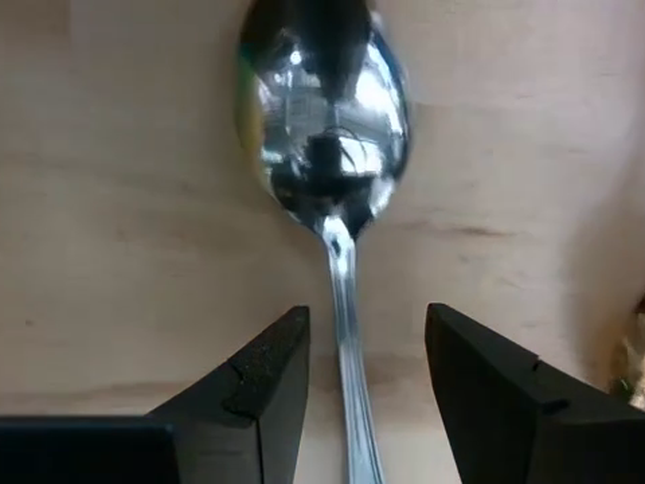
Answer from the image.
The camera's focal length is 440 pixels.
[request] In this picture, how far from the camera is the silver spoon located at (x=324, y=123)?
(A) 215 millimetres
(B) 143 millimetres
(C) 324 millimetres
(D) 95 millimetres
[reply] D
[request] how much to move the arm left or right and up or down so it lines up with the silver spoon located at (x=324, y=123)
(A) left: 11 millimetres; down: 48 millimetres
(B) left: 11 millimetres; up: 48 millimetres
[reply] B
